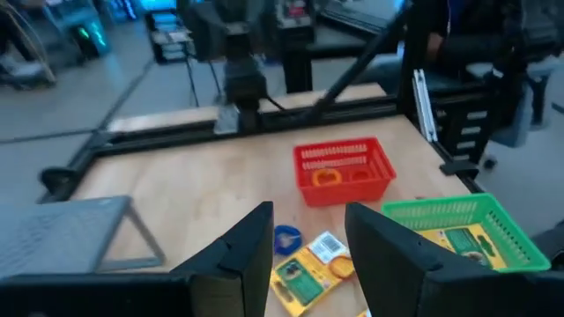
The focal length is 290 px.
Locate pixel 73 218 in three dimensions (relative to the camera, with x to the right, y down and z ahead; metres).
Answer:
(-0.235, 0.064, 0.315)

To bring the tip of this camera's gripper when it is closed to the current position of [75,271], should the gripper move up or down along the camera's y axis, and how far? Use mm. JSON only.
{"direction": "down", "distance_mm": 83}

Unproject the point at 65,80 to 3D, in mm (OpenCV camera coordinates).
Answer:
(-2705, -1001, 3491)

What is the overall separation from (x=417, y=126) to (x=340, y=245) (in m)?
0.36

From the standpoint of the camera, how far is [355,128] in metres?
0.64

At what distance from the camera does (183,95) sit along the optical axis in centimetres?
278.0

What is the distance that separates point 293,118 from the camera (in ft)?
2.14

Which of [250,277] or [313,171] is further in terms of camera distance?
[313,171]

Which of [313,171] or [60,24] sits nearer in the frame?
[313,171]

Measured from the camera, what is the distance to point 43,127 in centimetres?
258.3

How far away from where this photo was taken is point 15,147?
7.783 feet

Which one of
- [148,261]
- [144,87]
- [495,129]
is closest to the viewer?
[148,261]

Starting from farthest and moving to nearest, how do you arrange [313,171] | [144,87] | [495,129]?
1. [144,87]
2. [495,129]
3. [313,171]

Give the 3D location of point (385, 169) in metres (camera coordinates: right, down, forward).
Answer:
(0.164, 0.013, 0.463)

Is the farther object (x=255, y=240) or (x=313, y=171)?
(x=313, y=171)

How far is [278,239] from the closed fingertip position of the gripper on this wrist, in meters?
0.33

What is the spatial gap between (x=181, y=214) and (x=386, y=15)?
0.89 m

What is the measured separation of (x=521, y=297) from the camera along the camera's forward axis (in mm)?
37

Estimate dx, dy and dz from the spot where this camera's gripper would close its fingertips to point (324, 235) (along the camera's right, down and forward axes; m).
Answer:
(0.048, 0.088, 0.305)

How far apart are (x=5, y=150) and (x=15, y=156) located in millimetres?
198

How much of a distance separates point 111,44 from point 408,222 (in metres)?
5.41

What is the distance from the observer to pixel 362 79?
2.721 ft

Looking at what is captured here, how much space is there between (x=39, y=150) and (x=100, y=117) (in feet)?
1.75

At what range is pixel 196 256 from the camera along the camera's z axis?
0.215 feet

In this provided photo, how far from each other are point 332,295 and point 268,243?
308mm

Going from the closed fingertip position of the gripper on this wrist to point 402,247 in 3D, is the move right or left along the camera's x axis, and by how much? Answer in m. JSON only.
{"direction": "right", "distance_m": 0.019}

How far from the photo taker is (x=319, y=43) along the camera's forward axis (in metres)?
0.92
